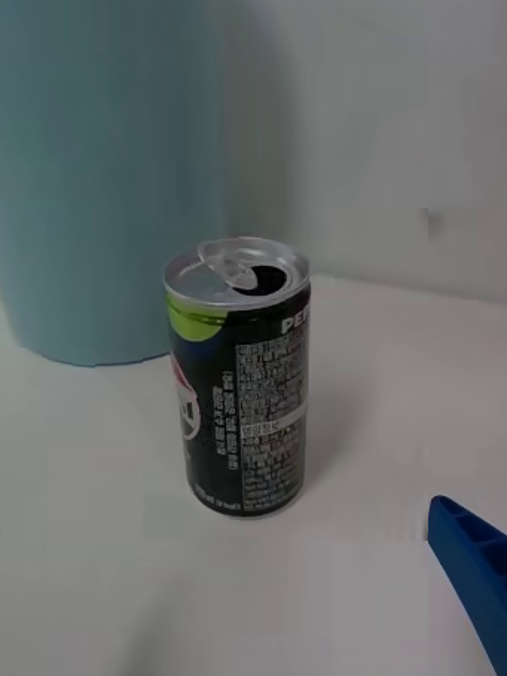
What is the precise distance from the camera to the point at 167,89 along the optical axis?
0.892 ft

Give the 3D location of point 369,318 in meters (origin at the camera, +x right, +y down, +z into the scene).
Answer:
(0.072, -0.012, 0.374)

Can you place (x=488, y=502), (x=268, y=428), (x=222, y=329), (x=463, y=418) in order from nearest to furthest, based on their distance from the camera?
1. (x=222, y=329)
2. (x=268, y=428)
3. (x=488, y=502)
4. (x=463, y=418)

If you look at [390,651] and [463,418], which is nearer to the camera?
[390,651]

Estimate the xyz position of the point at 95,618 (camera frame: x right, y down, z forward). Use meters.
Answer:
(-0.057, 0.101, 0.203)

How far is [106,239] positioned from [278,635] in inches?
7.81

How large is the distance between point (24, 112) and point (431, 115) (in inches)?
8.83

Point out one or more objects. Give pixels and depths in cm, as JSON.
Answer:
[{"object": "light blue bin", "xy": [81, 115], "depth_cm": 26.0}, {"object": "can", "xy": [240, 395], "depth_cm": 20.3}]

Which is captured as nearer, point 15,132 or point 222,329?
point 222,329

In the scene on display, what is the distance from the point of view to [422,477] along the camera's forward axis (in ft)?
0.853

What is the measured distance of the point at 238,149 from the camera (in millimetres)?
400

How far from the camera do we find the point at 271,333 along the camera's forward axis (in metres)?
0.193

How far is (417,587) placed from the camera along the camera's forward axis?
214 millimetres

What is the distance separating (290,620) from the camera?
0.203 meters

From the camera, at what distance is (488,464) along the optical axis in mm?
266

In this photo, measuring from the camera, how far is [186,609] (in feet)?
0.677

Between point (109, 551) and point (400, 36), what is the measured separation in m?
0.305

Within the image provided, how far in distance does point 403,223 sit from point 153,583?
0.271 meters
